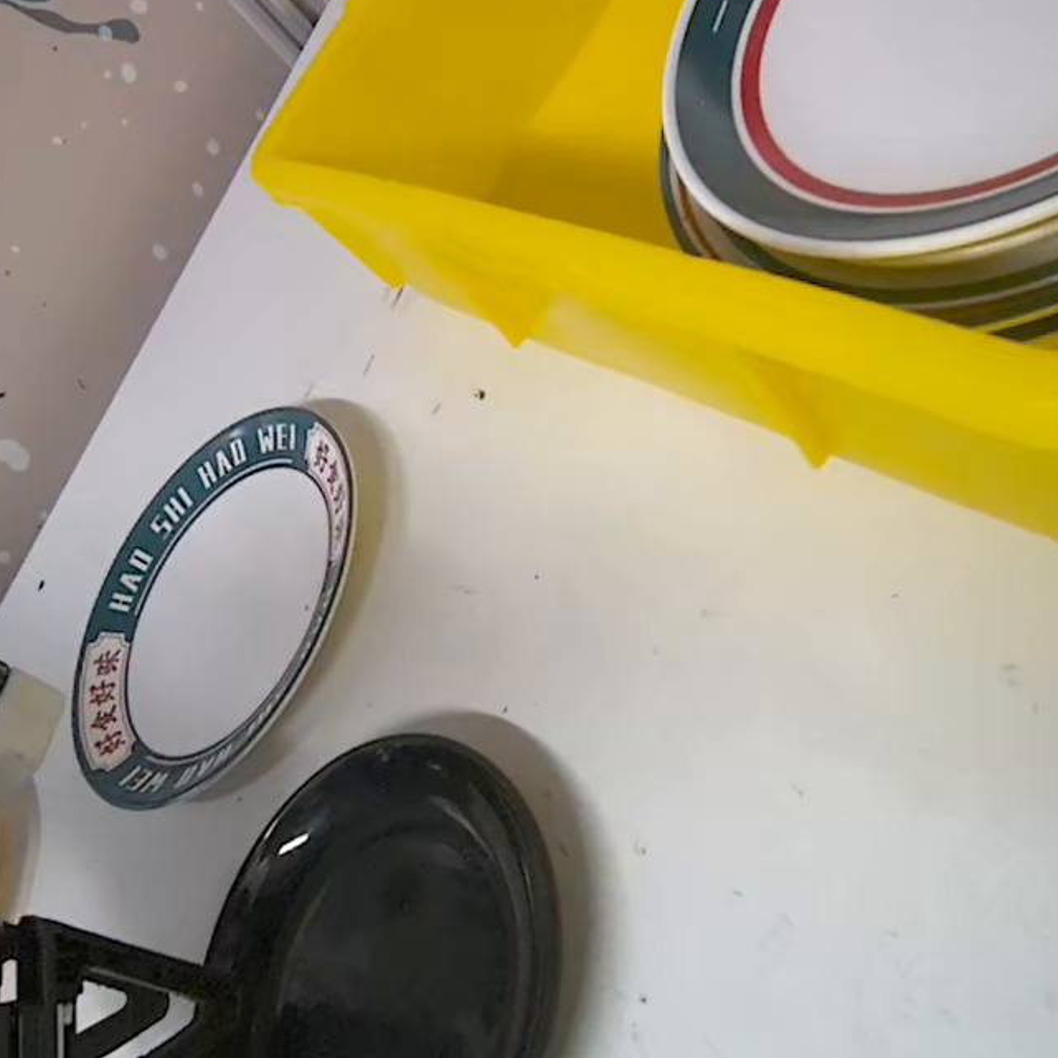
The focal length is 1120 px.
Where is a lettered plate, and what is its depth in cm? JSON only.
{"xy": [217, 609], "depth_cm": 50.0}
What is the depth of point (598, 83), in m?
0.487
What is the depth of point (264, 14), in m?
0.763
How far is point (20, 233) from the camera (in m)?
0.697
